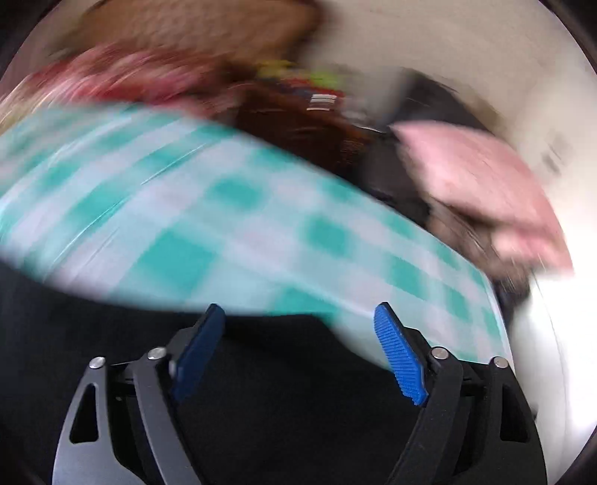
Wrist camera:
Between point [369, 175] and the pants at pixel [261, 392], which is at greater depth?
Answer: Point [369, 175], I'd say.
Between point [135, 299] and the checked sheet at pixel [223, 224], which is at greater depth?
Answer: The checked sheet at pixel [223, 224], I'd say.
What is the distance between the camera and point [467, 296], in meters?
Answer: Its depth is about 0.305 m.
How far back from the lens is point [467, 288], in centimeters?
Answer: Close to 32.3 cm.
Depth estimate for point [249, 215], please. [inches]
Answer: Roughly 9.3 in.
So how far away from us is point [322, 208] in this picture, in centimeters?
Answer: Close to 29.7 cm.
